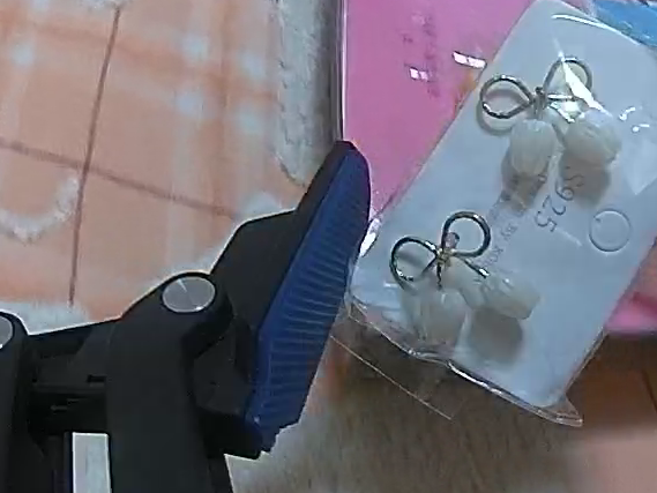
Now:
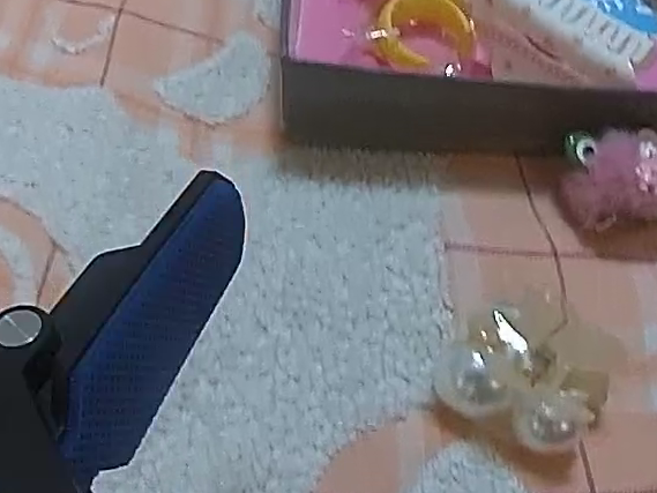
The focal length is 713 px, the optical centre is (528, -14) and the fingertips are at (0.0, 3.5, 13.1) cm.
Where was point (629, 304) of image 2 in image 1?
out of view
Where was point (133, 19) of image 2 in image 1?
[104, 181]
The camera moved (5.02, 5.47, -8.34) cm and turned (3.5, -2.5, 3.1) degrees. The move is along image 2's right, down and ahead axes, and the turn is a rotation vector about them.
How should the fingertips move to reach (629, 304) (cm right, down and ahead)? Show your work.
Match in image 1: out of view, so can't triangulate
Depth ~ 20.7 cm
Right of the camera ~ 3.2 cm
Down from the camera ~ 10.0 cm
From the fingertips = (right, down, depth) - fingertips = (3.2, 10.0, 20.7) - (0.0, 3.5, 13.1) = (3.2, 6.5, 7.6) cm
Between the fingers? no
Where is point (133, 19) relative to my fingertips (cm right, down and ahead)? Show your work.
Match in image 1: (104, 181)
Lens distortion: too large to triangulate
Depth ~ 24.5 cm
Right of the camera ~ -15.3 cm
Down from the camera ~ 1.3 cm
From the fingertips = (right, down, depth) - fingertips = (-15.3, 1.3, 24.5) - (0.0, 3.5, 13.1) = (-15.3, -2.2, 11.4) cm
Between the fingers? no
